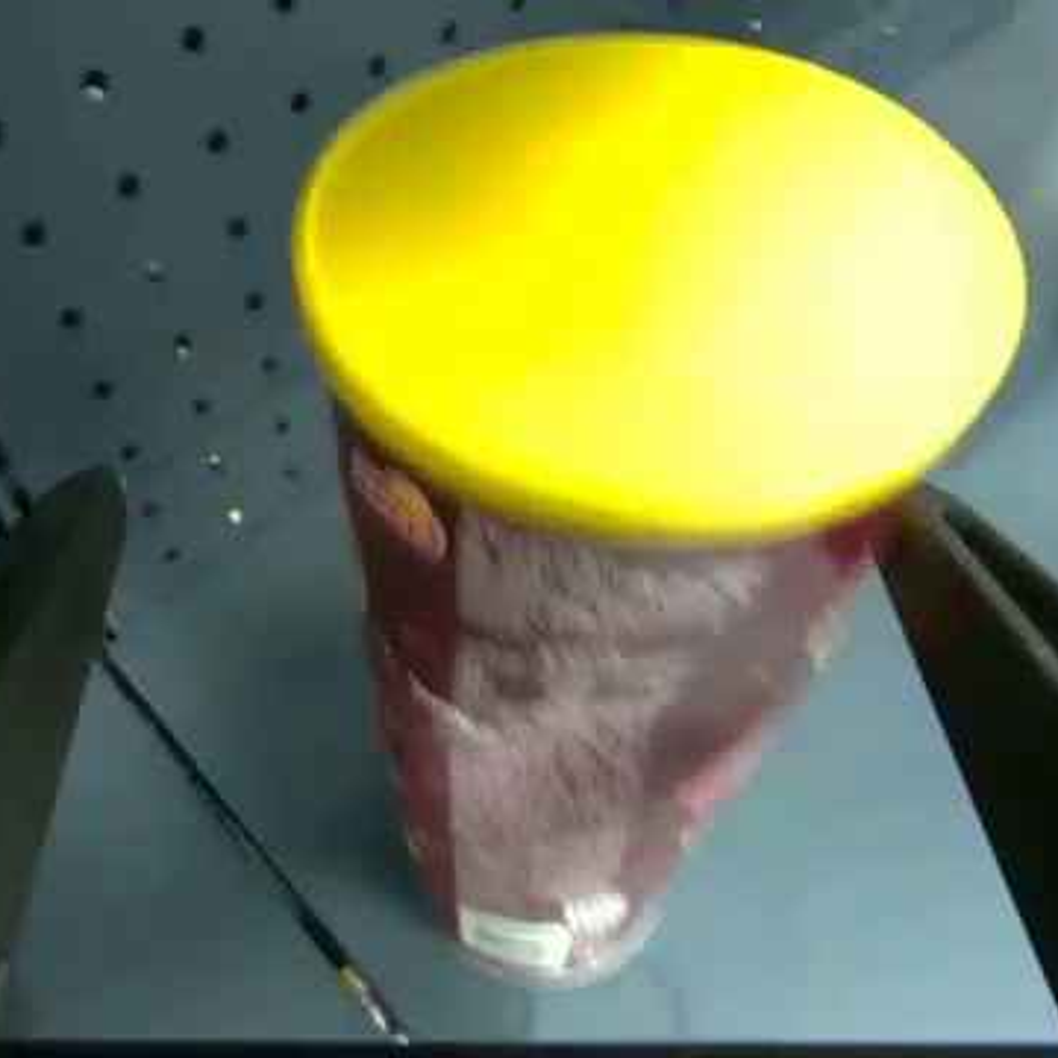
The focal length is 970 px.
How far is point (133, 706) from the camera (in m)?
0.298
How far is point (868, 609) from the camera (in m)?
0.307
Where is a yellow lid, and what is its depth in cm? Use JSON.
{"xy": [662, 268], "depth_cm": 9.9}
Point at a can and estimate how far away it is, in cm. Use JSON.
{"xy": [603, 218], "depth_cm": 10.3}
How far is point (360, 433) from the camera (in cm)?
10.0
